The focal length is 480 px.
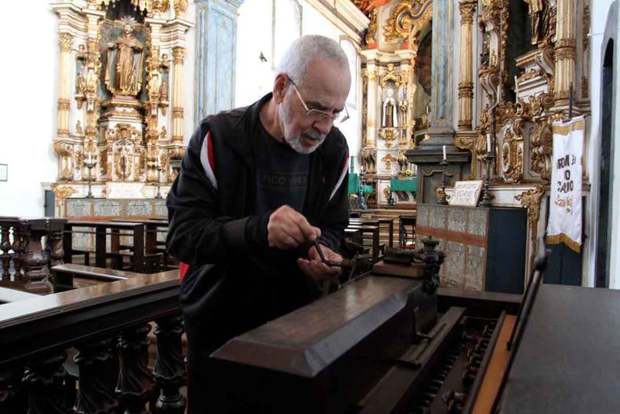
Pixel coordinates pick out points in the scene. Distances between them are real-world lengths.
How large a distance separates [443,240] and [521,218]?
4.42ft

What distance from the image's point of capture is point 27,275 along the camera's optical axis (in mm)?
3914

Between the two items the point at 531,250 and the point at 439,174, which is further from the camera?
the point at 439,174

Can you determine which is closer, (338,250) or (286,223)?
(286,223)

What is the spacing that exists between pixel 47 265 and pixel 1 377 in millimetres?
3175

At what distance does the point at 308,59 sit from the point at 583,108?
482 cm

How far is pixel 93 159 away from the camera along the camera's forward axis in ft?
31.2

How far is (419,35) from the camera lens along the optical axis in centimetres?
1778

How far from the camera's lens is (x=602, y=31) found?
173 inches

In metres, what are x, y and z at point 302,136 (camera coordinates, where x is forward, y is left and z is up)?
(1.44, 0.02, 0.21)

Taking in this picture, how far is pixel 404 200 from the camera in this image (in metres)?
16.9

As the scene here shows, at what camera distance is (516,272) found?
591 cm

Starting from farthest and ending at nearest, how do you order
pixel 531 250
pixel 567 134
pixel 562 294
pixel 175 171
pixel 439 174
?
1. pixel 175 171
2. pixel 439 174
3. pixel 531 250
4. pixel 567 134
5. pixel 562 294

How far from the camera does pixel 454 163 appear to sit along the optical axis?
8.55m

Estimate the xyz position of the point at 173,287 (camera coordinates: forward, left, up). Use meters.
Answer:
(2.01, 0.56, -0.34)

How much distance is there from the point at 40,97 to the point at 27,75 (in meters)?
0.44

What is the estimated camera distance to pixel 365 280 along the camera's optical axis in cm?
134

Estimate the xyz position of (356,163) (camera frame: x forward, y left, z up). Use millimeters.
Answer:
(17875, -1725, 1624)

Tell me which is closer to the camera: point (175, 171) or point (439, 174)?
point (439, 174)

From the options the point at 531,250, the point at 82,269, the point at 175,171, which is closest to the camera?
the point at 82,269

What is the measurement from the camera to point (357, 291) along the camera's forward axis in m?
1.17

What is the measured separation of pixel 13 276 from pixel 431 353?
208 inches

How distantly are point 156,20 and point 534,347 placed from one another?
428 inches
